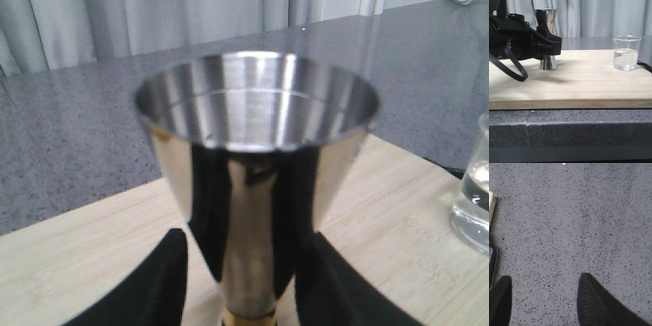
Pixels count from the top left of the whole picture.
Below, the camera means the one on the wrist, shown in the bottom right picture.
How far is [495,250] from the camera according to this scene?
0.280m

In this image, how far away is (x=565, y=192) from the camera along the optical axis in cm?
36.0

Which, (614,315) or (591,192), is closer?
(614,315)

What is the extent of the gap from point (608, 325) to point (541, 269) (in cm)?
20.6

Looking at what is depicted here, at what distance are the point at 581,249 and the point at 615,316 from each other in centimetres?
21.4

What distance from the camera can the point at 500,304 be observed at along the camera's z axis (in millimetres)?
88

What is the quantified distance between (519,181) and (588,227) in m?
0.157

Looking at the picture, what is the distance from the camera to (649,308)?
0.248 meters

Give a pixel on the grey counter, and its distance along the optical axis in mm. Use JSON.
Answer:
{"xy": [591, 201], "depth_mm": 345}

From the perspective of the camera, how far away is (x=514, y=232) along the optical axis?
1.022ft

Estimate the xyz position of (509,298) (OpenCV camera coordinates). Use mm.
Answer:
(-28, 24, 102)

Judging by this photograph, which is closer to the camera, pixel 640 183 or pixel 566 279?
pixel 566 279

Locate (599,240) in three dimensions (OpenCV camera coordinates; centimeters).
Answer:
(3.7, -0.6, 30.1)

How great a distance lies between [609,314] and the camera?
8.0cm

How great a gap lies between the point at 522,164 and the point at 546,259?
222 mm

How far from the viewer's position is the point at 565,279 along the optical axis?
0.879ft

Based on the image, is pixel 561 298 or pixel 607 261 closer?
pixel 561 298

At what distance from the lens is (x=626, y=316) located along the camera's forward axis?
0.264ft
